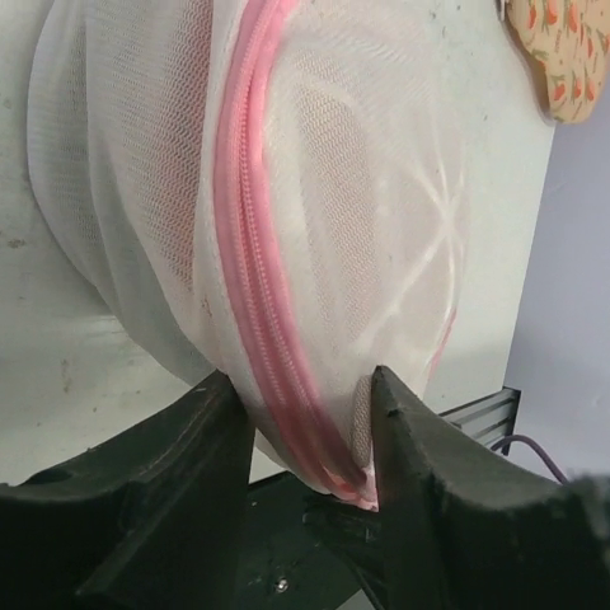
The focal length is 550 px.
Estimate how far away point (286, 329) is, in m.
0.12
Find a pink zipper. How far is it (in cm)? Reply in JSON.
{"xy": [257, 285], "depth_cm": 11.9}
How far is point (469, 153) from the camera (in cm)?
47.6
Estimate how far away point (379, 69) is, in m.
0.16
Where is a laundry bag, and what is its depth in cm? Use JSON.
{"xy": [245, 153], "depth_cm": 11.7}
